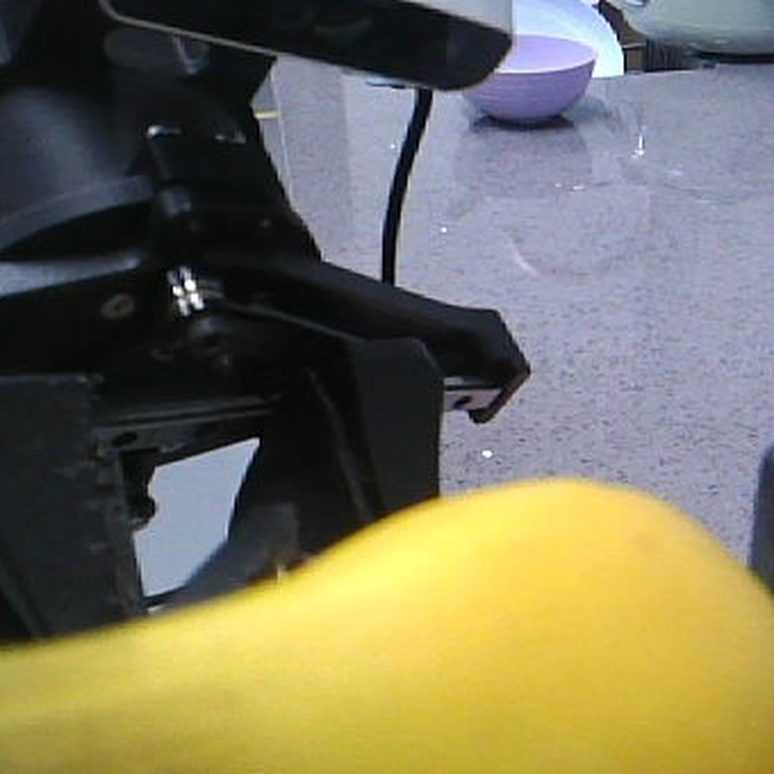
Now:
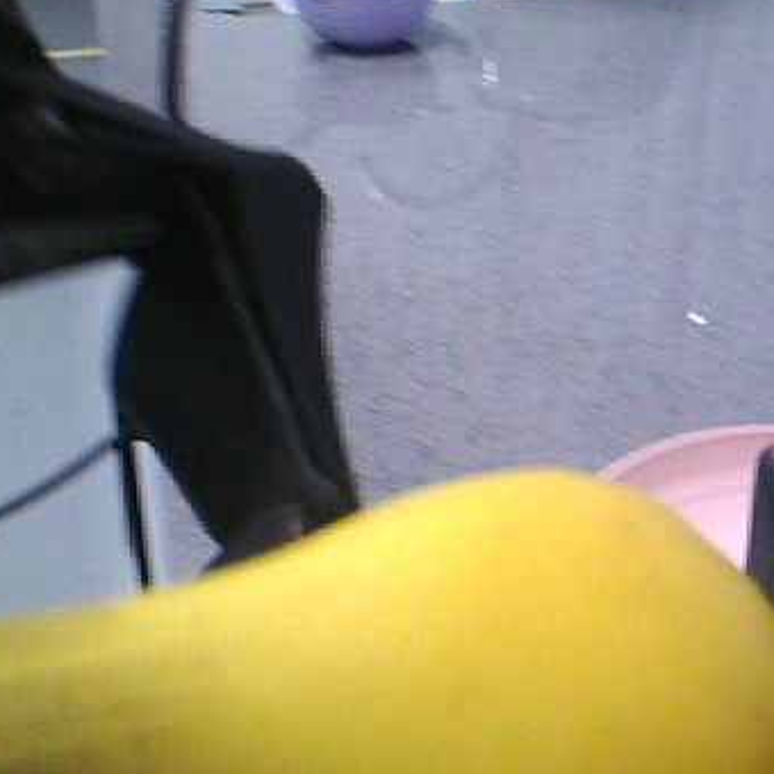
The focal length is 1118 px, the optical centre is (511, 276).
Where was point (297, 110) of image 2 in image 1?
[456, 182]
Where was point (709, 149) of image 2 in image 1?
out of view
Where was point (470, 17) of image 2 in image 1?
[621, 93]
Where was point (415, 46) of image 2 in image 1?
[569, 121]
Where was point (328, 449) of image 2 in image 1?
moved
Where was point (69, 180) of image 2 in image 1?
moved
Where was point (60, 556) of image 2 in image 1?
hidden
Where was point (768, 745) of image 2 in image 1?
on the gripper
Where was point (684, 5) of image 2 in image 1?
out of view
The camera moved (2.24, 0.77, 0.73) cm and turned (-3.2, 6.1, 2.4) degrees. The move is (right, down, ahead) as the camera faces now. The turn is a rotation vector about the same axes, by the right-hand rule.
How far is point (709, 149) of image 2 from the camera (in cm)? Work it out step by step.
In image 1: out of view, so can't triangulate
Estimated depth: about 79.0 cm
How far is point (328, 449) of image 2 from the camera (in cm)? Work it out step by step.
In image 1: it moved, so can't triangulate
Estimated depth: about 20.1 cm
